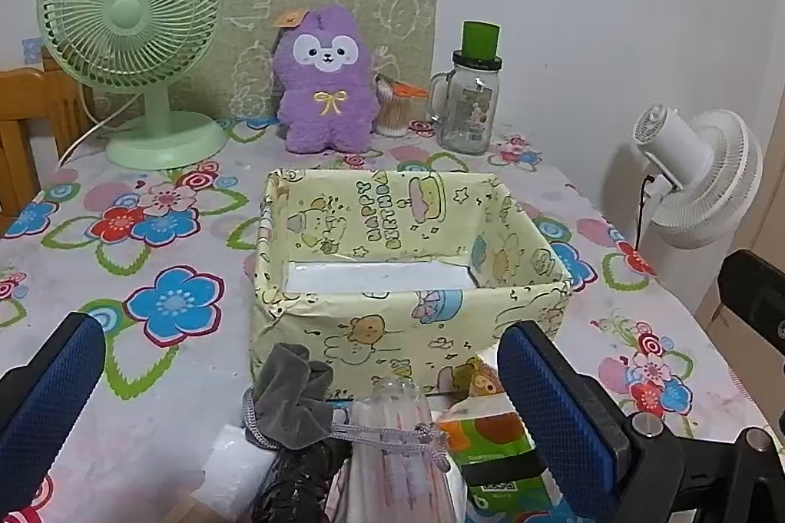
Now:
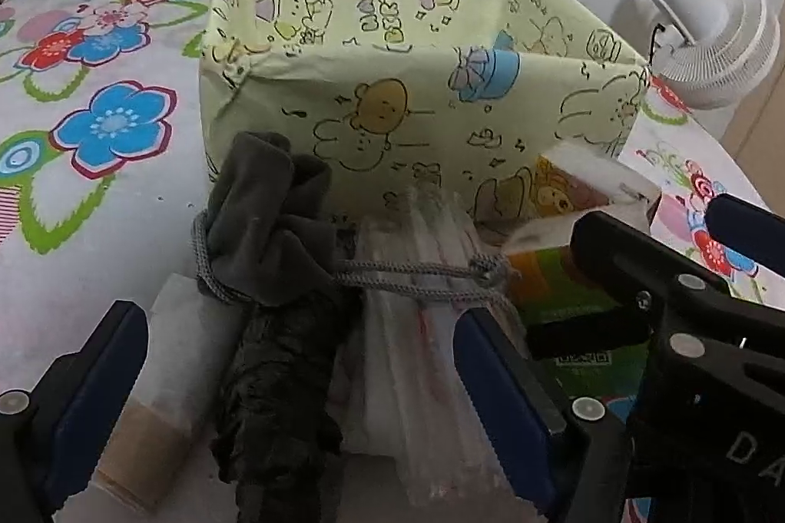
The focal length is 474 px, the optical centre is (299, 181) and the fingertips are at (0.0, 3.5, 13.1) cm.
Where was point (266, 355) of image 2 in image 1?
[288, 477]
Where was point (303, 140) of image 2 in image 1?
[317, 347]
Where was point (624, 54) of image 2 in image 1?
[556, 269]
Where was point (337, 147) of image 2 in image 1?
[339, 351]
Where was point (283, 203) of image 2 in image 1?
[303, 391]
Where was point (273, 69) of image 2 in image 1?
[299, 310]
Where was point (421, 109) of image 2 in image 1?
[394, 330]
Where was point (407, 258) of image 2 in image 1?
[378, 424]
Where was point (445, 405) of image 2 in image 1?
[393, 510]
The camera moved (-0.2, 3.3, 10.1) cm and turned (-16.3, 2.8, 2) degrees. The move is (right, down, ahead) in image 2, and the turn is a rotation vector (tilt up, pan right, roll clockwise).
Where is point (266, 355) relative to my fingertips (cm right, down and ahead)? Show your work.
In image 1: (288, 477)
Lens distortion: too large to triangulate
Depth ≈ 12.9 cm
Right of the camera ≈ -0.9 cm
Down from the camera ≈ 5.0 cm
Offset = (right, down, depth) - fingertips = (-0.9, 5.0, 12.9) - (0.0, 3.5, 13.1) = (-0.9, 1.5, -0.2) cm
Would the fingertips close on that exact spot? maybe
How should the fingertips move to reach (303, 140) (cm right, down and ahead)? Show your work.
In image 1: (317, 347)
Lens distortion: too large to triangulate
Depth ≈ 17.4 cm
Right of the camera = (x - centre x) * depth / focal length = (303 - 299) * 17.4 / 474 = 0.1 cm
Down from the camera = (y - centre y) * depth / focal length = (140 - 181) * 17.4 / 474 = -1.5 cm
Offset = (right, down, depth) - fingertips = (0.1, -1.5, 17.4) - (0.0, 3.5, 13.1) = (0.1, -5.0, 4.3) cm
Would the fingertips close on that exact spot? no
